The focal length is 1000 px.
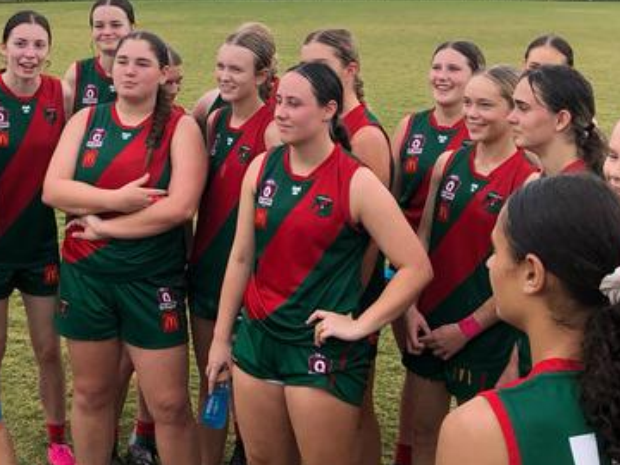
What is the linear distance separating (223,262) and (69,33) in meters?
23.0

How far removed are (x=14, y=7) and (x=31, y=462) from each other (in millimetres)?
32276

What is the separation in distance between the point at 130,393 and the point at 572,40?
27.7m

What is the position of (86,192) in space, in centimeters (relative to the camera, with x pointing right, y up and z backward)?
(-98, 18, -432)

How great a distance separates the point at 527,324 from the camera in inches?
85.7

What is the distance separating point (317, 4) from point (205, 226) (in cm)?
4258

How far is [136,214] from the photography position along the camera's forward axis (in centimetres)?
430

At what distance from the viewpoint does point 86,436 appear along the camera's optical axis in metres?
4.54

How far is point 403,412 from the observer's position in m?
5.29

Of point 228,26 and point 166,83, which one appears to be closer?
point 166,83

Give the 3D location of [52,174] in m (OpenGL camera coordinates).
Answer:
(-1.17, 0.26, -4.45)

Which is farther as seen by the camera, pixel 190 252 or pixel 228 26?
pixel 228 26

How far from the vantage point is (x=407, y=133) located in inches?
207

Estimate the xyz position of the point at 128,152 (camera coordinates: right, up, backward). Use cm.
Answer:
(-81, 36, -441)

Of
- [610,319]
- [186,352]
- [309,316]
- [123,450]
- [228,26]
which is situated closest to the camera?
[610,319]

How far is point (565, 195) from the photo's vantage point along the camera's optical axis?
215cm

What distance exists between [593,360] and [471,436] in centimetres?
31

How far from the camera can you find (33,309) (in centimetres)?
502

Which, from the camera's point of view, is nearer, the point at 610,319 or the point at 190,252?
the point at 610,319

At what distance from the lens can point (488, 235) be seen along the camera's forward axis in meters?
4.32

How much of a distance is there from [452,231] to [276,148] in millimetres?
871

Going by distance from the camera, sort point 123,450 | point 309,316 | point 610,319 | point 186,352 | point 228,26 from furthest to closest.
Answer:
point 228,26 → point 123,450 → point 186,352 → point 309,316 → point 610,319

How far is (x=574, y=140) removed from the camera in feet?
13.6
